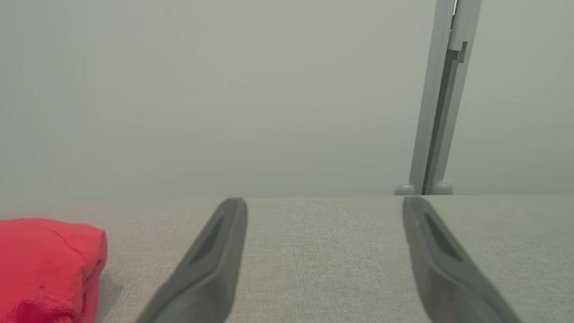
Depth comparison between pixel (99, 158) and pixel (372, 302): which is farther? Pixel (99, 158).
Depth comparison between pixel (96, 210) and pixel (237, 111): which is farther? Pixel (237, 111).
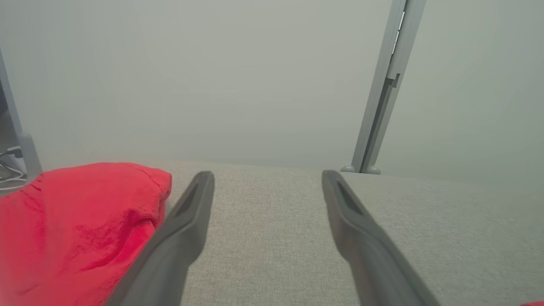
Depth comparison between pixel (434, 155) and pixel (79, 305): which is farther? Pixel (434, 155).
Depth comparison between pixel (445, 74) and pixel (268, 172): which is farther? Pixel (445, 74).
